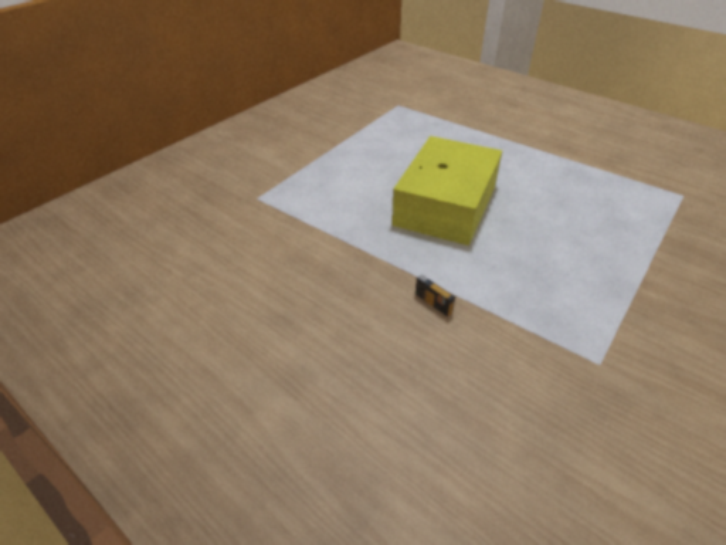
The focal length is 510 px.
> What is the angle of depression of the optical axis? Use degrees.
44 deg
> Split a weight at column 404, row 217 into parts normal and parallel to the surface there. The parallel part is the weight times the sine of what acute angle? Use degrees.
90 deg
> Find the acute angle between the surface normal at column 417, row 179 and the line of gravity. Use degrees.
0 deg
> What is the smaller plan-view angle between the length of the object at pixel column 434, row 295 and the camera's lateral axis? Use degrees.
46 deg
